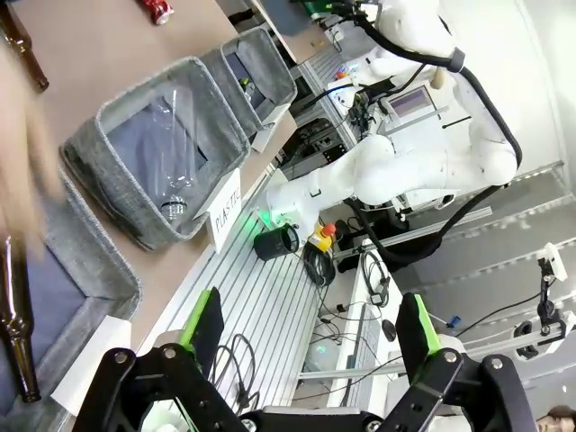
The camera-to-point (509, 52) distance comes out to 2.86 meters.
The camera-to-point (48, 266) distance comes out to 0.34 meters.
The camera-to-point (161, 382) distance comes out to 0.09 meters.
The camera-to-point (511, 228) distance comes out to 3.52 meters.
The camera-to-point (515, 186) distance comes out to 3.83 meters.
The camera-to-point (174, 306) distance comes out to 0.62 meters.
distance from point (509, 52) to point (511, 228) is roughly 2.21 meters
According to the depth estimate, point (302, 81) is 1.93 meters from the camera.
